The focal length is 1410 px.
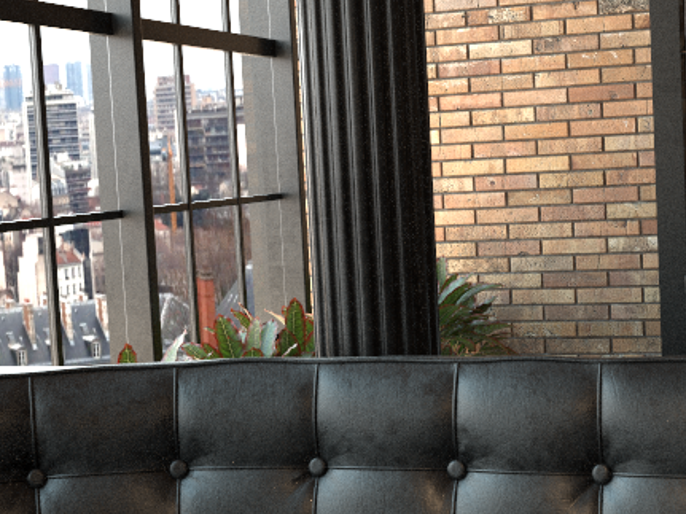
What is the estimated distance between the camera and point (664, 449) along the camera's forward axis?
5.26 ft

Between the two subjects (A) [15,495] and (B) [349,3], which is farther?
(B) [349,3]

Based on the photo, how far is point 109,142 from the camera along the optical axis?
3.99 meters

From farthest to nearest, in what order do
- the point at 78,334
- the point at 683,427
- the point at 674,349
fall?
the point at 674,349, the point at 78,334, the point at 683,427

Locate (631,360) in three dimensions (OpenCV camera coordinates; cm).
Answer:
(34, 12, 164)

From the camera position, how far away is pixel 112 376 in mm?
1800

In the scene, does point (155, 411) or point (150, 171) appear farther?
point (150, 171)

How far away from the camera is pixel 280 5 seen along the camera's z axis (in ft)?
16.8

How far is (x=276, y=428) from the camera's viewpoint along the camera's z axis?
5.77ft

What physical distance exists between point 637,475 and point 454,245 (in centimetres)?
467

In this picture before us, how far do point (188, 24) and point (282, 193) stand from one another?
891 mm

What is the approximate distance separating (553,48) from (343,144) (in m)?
4.06

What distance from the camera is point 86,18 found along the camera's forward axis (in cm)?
385

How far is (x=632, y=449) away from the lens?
1.62m

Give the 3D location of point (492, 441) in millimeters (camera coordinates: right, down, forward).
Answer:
(177, 219, 1674)

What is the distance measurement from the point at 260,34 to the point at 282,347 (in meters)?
1.50

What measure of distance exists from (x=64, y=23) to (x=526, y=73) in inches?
111

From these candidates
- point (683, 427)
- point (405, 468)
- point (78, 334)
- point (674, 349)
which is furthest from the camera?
point (674, 349)

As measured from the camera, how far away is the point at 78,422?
5.82ft

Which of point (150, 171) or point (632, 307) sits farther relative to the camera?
point (632, 307)

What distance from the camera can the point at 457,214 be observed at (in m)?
6.27

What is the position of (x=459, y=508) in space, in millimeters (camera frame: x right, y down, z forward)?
(139, 301, 1684)

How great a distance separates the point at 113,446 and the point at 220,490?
0.15 m
